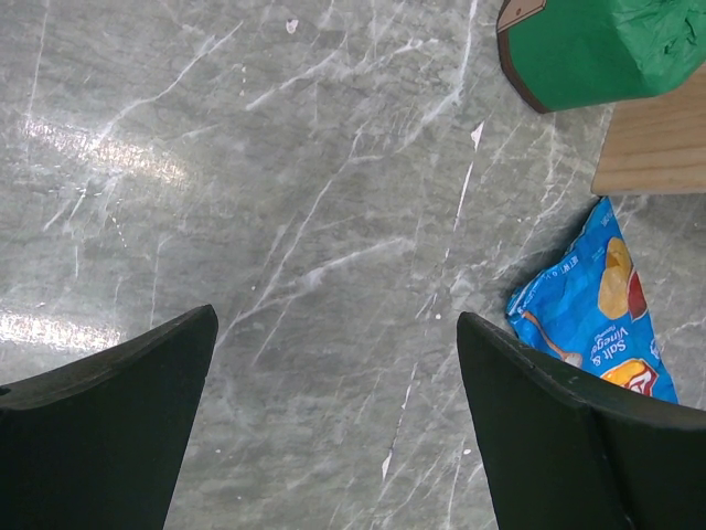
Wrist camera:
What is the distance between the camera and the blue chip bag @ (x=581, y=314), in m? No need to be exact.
0.39 meters.
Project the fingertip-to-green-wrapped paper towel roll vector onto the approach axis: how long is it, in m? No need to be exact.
0.24 meters.
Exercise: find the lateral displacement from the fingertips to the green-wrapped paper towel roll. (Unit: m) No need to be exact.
Right by 0.17 meters.
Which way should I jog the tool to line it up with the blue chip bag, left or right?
Right.
